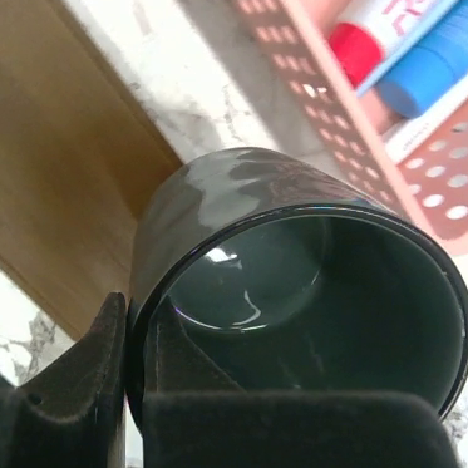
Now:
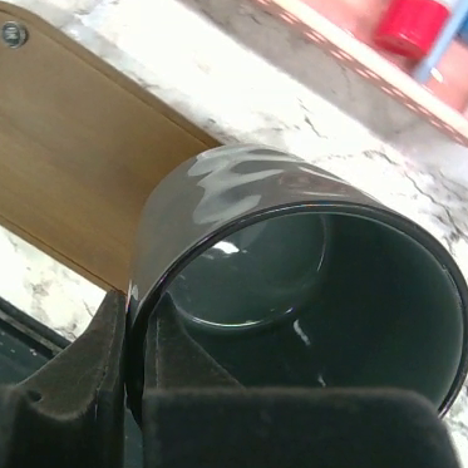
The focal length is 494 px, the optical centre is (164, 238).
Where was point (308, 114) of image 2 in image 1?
[230, 111]
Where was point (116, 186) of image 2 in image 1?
[16, 122]
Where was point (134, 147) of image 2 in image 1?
[51, 84]
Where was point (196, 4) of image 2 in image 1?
out of view
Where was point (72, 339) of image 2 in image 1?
out of view
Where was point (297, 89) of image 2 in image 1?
[228, 83]
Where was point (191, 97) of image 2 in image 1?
[122, 53]
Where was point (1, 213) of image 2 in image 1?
out of view
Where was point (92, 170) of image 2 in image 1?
out of view
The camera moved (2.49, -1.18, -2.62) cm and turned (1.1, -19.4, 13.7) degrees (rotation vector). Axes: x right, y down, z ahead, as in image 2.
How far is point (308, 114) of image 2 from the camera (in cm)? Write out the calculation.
Match in image 1: (230, 111)
Lens distortion: small
Without the rotation = (230, 111) rotated by (-1.1, 19.4, -13.7) degrees = (377, 75)
Disparity in x = 377 - 308 = 69 px
Pixels from centre = 377 - 164 = 213 px
Depth = (focal length * move right - pixels from centre * move ahead) / disparity = (494 * 2.49 - 213 * (-2.62)) / 69 = (1230.06 - (-558.06)) / 69 = 1788.12 / 69 = 25.9 cm
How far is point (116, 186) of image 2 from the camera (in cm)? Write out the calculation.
Match in image 1: (16, 122)
Lens distortion: small
Without the rotation = (16, 122) rotated by (-1.1, 19.4, -13.7) degrees = (165, 154)
Disparity in x = 165 - 116 = 49 px
Pixels from centre = 165 - 164 = 1 px
Depth = (focal length * move right - pixels from centre * move ahead) / disparity = (494 * 2.49 - 1 * (-2.62)) / 49 = (1230.06 - (-2.62)) / 49 = 1232.68 / 49 = 25.2 cm
